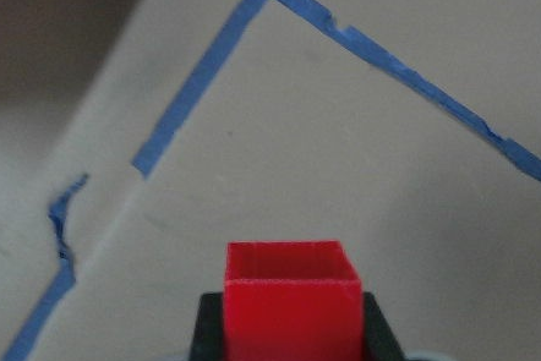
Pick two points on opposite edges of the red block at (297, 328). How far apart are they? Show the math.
Real size ≈ 3.2 cm
Opposite edges: (224, 328), (361, 328)
Apparent size = 361 - 224 = 137 px
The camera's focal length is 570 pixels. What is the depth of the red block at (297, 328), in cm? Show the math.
Depth = focal length · real size / apparent size = 570 · 3.2 / 137 = 13.3 cm
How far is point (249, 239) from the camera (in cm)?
26.0
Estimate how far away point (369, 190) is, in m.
0.260
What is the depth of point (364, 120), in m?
0.258
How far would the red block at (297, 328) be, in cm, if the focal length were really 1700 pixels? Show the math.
Depth = focal length · real size / apparent size = 1700 · 3.2 / 137 = 39.7 cm
